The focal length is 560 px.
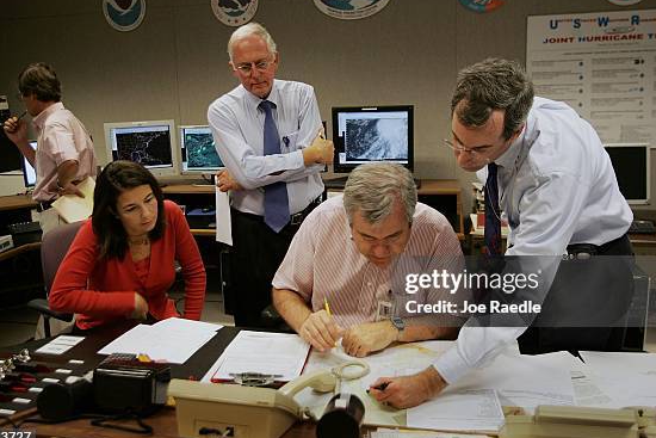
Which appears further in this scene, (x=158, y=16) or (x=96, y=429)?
(x=158, y=16)

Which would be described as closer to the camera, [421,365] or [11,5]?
[421,365]

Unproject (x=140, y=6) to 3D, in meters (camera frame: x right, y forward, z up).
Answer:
(-1.37, 4.03, 1.55)

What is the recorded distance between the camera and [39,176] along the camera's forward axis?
314cm

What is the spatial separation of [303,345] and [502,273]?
509 millimetres

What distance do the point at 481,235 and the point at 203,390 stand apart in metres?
2.04

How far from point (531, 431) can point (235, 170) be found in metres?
1.55

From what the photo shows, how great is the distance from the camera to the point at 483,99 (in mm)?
1132

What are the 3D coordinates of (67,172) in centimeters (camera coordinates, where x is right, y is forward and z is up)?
(-142, 301, 25)

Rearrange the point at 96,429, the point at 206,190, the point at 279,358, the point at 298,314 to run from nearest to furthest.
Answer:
the point at 96,429 → the point at 279,358 → the point at 298,314 → the point at 206,190

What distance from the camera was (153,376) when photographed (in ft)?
3.62

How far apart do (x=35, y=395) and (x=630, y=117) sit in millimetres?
3531

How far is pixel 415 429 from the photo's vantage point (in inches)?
40.5

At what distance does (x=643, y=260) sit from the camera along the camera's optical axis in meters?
1.56

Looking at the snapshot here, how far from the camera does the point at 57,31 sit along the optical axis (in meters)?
4.23

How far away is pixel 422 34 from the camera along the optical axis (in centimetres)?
365

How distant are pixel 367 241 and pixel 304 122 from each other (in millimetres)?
1056

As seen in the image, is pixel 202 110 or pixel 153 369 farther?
pixel 202 110

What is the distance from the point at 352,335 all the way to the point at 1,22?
14.3 ft

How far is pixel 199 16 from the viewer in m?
3.96

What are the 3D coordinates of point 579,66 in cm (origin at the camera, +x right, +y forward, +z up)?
(156, 346, 95)

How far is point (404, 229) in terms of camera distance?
1.38m

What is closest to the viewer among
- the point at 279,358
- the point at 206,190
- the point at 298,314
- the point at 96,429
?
the point at 96,429
